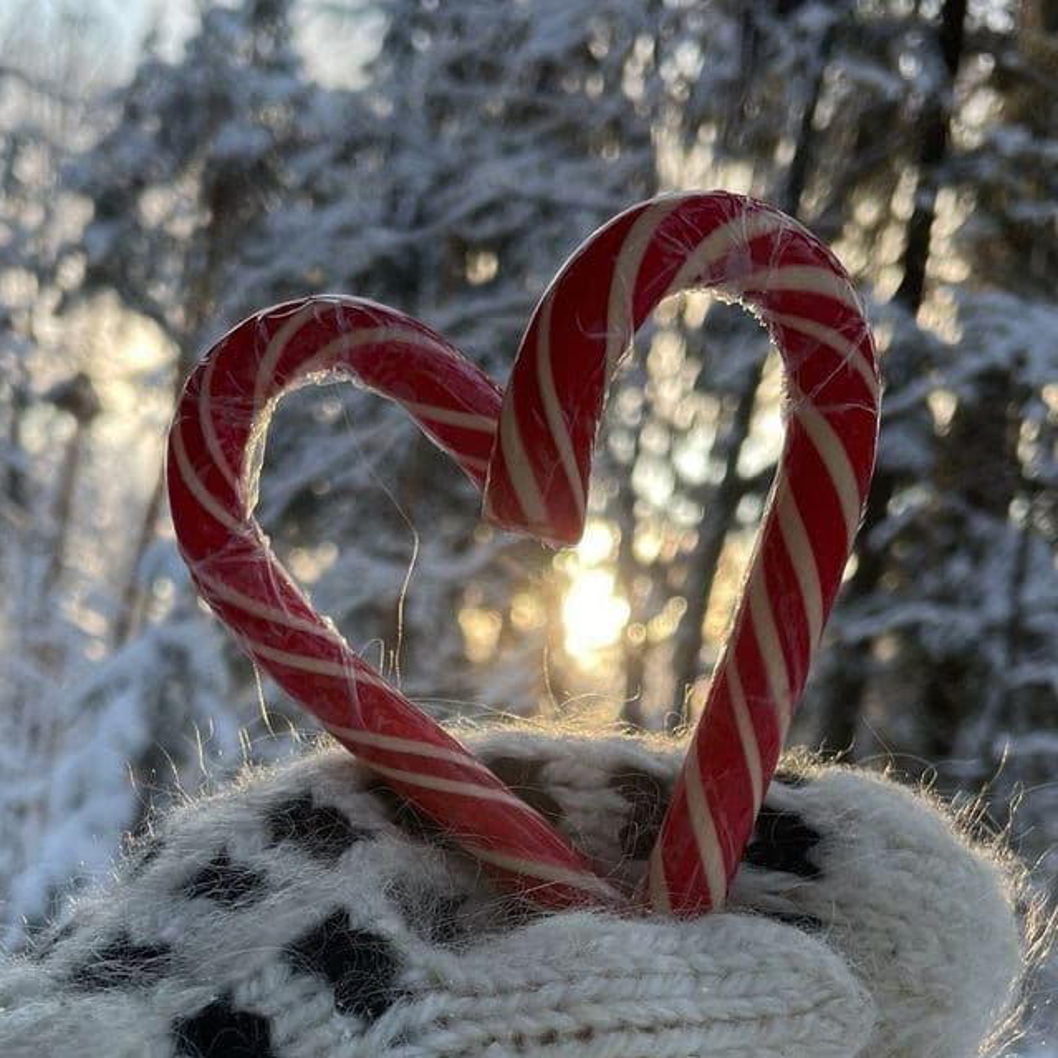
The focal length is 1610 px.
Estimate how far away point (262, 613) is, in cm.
18.2
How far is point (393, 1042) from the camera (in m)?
0.167
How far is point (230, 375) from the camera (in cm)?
18.1
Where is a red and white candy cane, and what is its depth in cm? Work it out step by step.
Position in the image: (285, 610)
Edge pixels: (250, 322), (548, 908)
Size in pixels = sqrt((548 - 250)^2 + (908 - 322)^2) = 657 px
True size ≈ 7.4 cm
Depth = focal length * true size / size in pixels = 1610 * 7.4 / 657 = 18.1 cm
